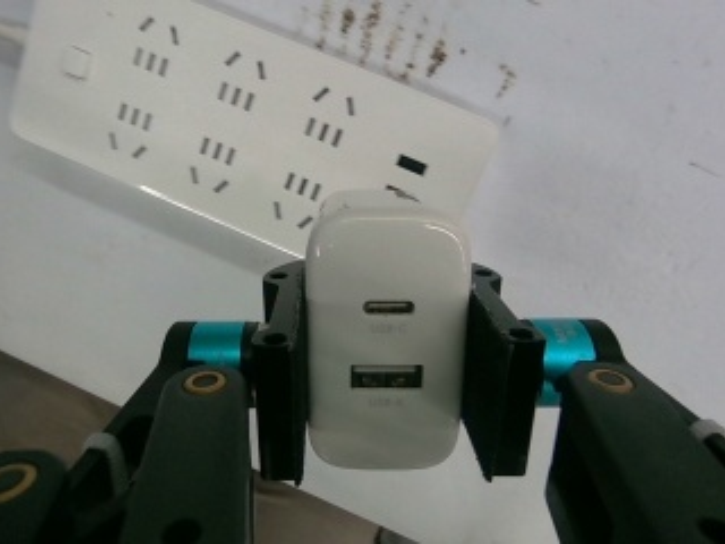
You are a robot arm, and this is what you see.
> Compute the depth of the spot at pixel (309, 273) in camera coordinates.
Approx. 9.0 cm.
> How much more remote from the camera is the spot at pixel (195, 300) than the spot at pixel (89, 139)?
Approx. 4.2 cm.
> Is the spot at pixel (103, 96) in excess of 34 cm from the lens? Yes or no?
No.
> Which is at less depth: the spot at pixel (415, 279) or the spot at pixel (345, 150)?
The spot at pixel (415, 279).
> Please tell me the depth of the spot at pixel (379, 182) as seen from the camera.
Approx. 21.4 cm.
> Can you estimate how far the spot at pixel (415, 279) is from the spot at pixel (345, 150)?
Approx. 13.4 cm.
